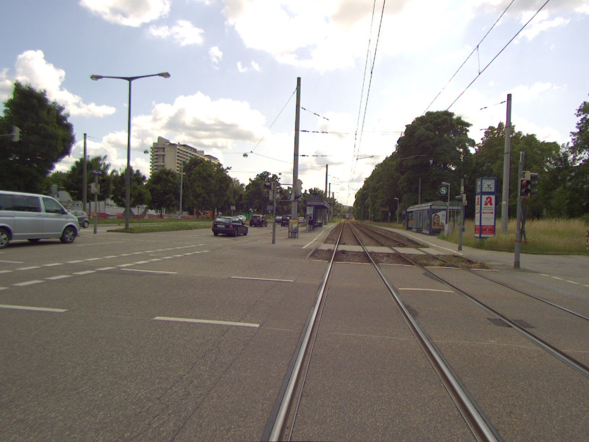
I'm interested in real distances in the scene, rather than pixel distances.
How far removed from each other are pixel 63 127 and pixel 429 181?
51.8 m

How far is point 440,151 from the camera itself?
5884 cm

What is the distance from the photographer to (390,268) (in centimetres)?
1069

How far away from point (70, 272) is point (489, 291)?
9.01 metres

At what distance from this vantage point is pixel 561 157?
182 feet

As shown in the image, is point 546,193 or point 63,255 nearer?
point 63,255

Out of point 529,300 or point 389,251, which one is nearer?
point 529,300

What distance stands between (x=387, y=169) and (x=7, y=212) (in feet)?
220

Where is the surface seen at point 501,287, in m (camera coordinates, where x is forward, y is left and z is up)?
(8.10, -4.64, -1.44)

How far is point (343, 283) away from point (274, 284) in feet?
5.12

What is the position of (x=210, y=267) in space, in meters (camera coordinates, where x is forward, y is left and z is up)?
(9.39, 2.16, -1.17)

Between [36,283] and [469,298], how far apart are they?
26.9ft

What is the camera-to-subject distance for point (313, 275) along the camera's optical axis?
9040 millimetres

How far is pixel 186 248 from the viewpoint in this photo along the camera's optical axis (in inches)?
562

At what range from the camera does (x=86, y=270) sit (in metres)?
8.20

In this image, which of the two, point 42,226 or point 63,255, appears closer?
point 63,255

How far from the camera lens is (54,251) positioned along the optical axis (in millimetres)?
11438

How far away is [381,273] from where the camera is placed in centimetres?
973

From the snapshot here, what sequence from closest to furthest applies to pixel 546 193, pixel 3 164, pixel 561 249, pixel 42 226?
pixel 42 226 → pixel 561 249 → pixel 3 164 → pixel 546 193

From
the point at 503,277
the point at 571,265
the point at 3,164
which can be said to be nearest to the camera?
the point at 503,277

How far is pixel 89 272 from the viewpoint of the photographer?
8.16 m

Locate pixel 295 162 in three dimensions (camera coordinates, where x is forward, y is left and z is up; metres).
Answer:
(25.19, -0.04, 3.86)

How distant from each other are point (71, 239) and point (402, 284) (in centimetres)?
1413
